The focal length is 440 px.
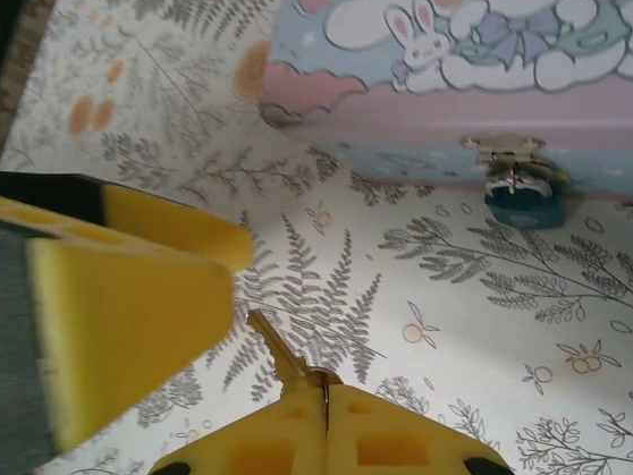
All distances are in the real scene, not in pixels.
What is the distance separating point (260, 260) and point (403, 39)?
146 millimetres

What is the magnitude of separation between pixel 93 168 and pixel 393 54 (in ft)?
1.033

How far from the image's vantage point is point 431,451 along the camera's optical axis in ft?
0.212

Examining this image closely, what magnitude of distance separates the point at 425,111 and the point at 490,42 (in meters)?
0.024

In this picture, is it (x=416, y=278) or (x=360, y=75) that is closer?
(x=360, y=75)

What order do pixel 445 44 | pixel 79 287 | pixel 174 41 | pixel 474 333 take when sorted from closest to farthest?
pixel 79 287
pixel 445 44
pixel 474 333
pixel 174 41

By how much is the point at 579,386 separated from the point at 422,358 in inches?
2.28

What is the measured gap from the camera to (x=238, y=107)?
11.14 inches

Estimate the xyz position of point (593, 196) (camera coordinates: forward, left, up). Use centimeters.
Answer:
(16.0, -10.2, 1.5)

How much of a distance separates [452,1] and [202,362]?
8.55 inches

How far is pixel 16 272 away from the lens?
66 mm

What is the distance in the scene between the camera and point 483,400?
0.169m

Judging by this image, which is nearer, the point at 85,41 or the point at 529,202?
the point at 529,202

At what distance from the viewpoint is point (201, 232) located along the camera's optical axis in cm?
17.6

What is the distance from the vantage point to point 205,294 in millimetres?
88

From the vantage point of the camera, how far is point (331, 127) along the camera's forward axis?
14.4cm

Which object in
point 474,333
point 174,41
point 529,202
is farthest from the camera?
point 174,41

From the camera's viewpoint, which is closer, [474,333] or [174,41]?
[474,333]

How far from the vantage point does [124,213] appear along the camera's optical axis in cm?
17.2

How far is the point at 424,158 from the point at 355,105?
3.4 centimetres

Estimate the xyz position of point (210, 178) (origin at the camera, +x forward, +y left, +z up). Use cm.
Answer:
(28.4, 6.8, 3.8)

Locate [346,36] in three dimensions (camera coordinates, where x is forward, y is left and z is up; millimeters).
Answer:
(146, -10, 66)

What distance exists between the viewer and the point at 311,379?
91 millimetres
